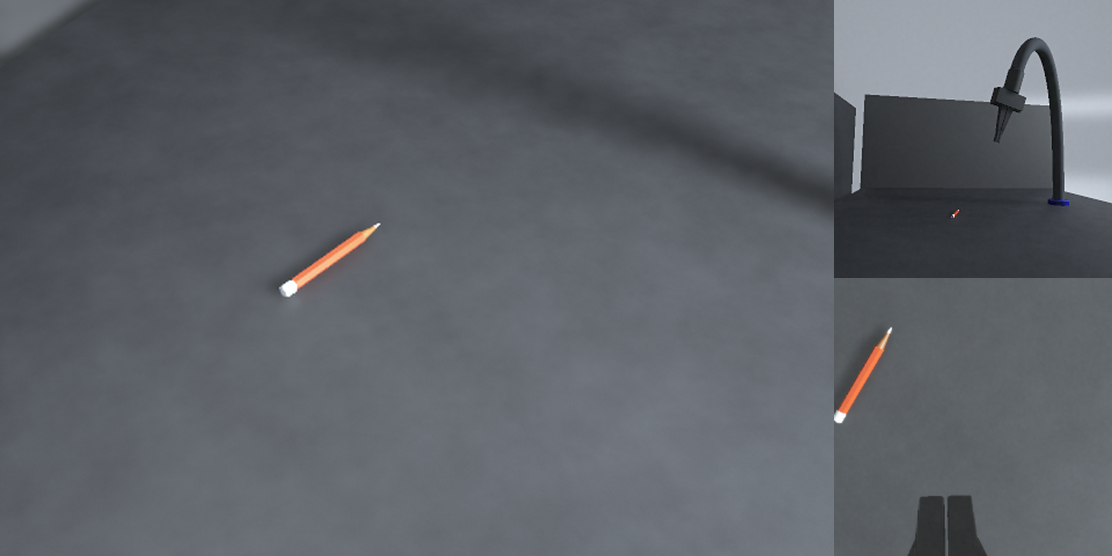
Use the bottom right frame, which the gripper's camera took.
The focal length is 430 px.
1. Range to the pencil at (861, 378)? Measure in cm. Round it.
40
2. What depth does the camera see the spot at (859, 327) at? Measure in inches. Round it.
16
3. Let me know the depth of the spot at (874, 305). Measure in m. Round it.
0.40
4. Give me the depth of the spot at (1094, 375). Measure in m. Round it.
0.38
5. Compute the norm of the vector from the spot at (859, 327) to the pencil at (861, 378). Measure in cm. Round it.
5
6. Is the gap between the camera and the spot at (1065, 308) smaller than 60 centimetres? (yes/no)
Yes.
